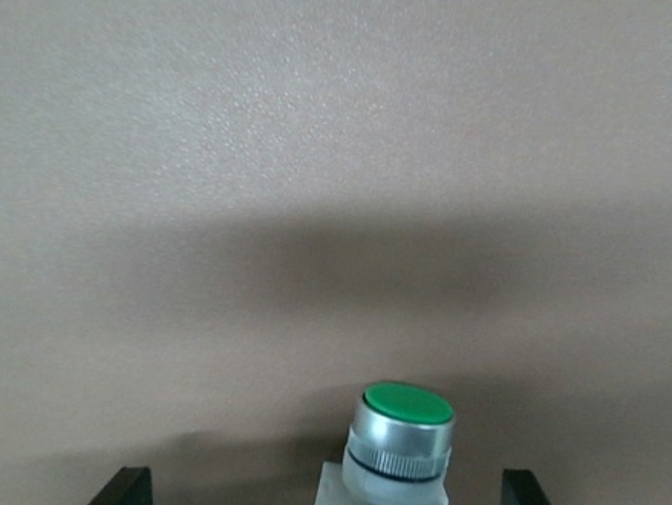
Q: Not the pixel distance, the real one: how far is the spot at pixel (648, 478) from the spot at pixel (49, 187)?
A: Around 19.7 cm, point to point.
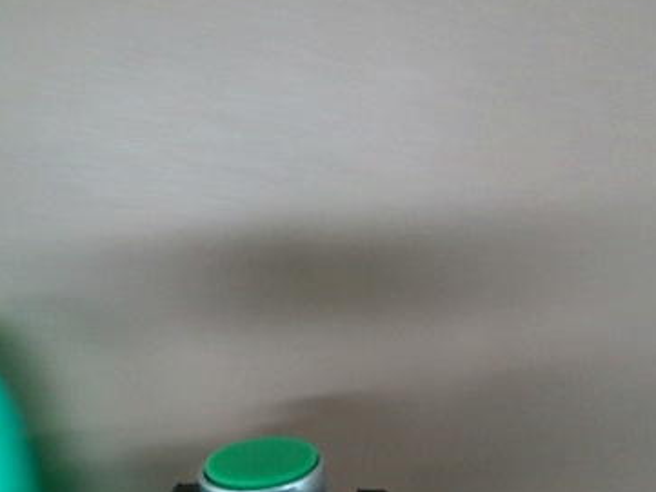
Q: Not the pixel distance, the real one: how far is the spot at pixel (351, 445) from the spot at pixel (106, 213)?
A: Around 10.3 cm, point to point.
